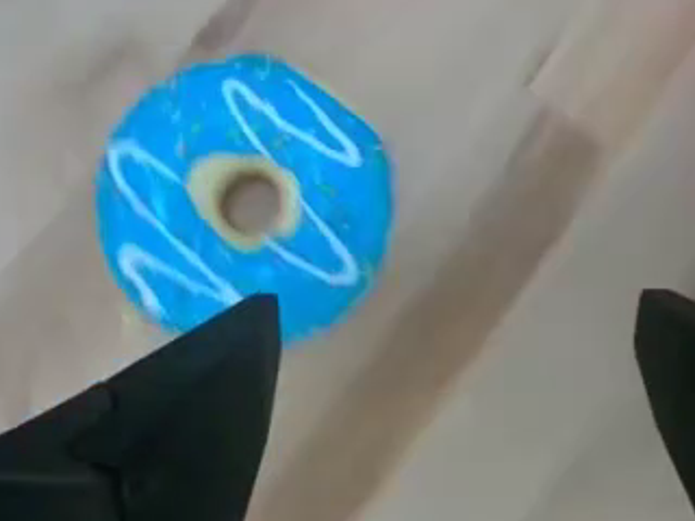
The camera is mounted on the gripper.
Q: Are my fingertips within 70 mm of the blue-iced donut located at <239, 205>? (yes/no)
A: no
